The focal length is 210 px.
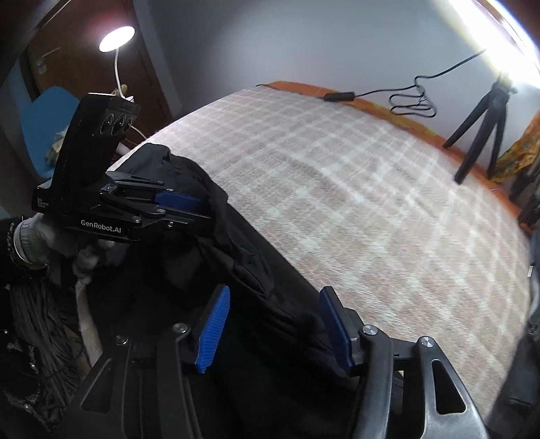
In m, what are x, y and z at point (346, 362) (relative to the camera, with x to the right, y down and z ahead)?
(0.029, 0.050, 0.065)

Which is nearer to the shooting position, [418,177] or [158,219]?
[158,219]

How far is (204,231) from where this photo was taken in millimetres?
173

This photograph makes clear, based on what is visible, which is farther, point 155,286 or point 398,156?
point 398,156

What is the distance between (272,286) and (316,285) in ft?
0.121

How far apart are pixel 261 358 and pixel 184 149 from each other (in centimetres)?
32.5

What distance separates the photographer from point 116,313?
0.152 metres

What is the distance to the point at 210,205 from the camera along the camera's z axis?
0.200 meters

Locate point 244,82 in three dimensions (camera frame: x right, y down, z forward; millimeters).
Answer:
(-101, -553, 611)

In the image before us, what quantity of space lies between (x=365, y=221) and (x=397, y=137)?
0.188 metres

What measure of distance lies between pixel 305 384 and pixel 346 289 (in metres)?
0.082

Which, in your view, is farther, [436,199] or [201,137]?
[201,137]

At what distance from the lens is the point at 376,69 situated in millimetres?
268

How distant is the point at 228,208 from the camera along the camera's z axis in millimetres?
213

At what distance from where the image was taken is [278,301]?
0.144 meters

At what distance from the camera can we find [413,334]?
12.7cm

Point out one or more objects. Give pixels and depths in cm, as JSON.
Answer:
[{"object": "pants", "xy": [256, 256], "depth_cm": 16.2}]

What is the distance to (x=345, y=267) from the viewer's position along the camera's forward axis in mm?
167
